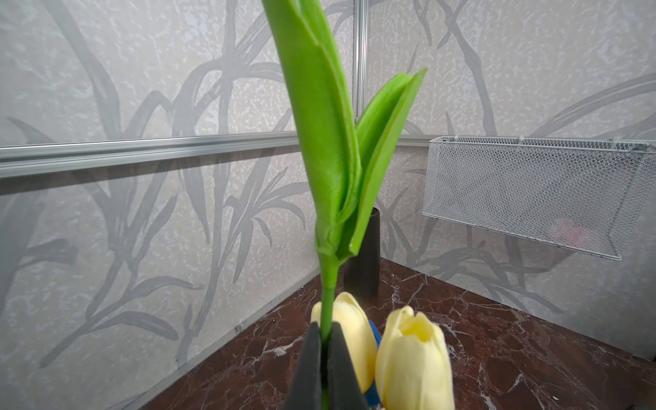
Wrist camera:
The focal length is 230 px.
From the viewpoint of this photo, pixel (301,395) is 6.0 cm away.
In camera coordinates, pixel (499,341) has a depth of 48.1 cm.
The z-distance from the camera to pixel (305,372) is 6.7 cm.
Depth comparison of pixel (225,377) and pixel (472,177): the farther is pixel (472,177).
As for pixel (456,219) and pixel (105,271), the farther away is pixel (456,219).
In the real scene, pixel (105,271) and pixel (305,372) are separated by 43.9 cm, point to point.
